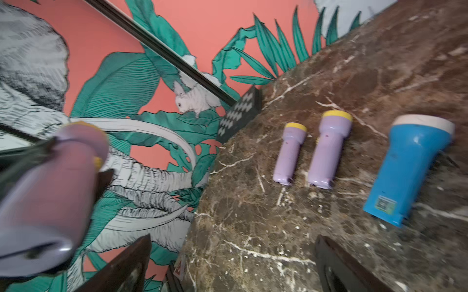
Suppose the picture is mirrored left-to-right. Is the blue flashlight located at 421,134 then to the right or left of the lilac flashlight located at 337,120?
1) left
2) right
Answer: 1)
If the photo were cut along a vertical line running between the lilac flashlight located at 337,120 and the blue flashlight located at 421,134, which piece would hold the blue flashlight located at 421,134, the right or left one?
1) left
2) right
Answer: 2)
